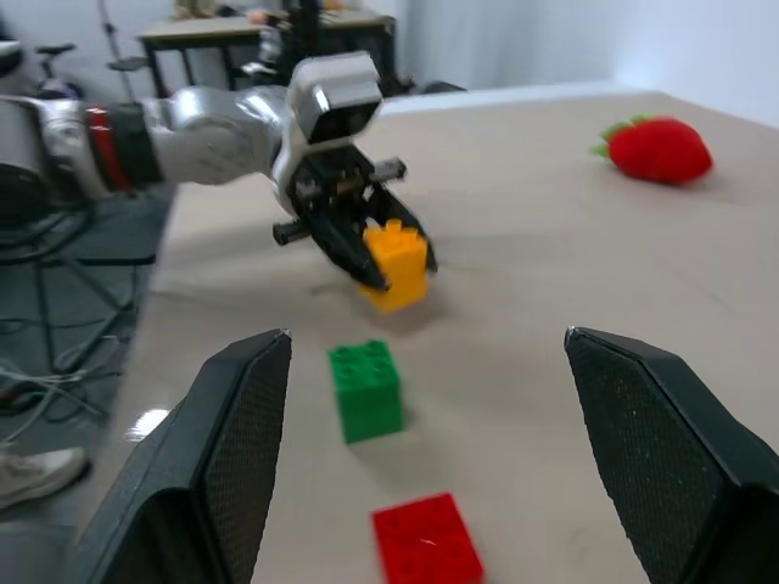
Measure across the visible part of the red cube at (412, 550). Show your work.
Physical size ≈ 3.0 cm
Opposite edges: (381, 558), (469, 536)
Size in the image = √((469 - 381)² + (558 - 536)²) = 91 px
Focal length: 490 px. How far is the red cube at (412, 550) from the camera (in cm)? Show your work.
Depth = focal length × physical size / size in the image = 490 × 3.0 / 91 = 16.2 cm
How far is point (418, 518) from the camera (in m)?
0.161
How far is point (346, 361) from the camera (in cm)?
23.0
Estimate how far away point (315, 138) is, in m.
0.299
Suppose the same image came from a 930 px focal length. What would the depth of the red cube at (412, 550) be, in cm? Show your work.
Depth = focal length × physical size / size in the image = 930 × 3.0 / 91 = 30.7 cm
